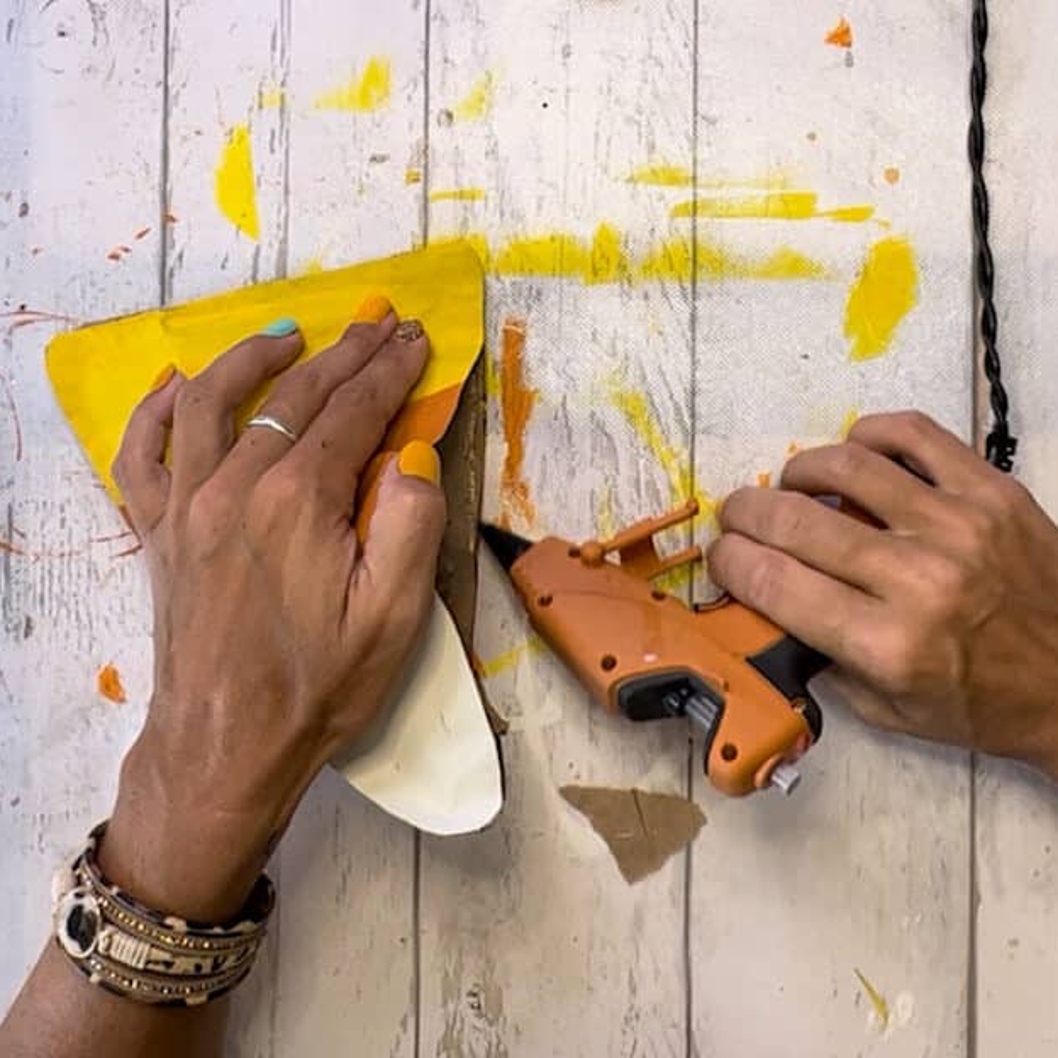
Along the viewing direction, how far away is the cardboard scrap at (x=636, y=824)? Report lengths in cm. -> 65.8cm.
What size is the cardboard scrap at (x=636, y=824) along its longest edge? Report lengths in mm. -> 55mm.
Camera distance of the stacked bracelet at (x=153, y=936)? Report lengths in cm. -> 58.1cm.
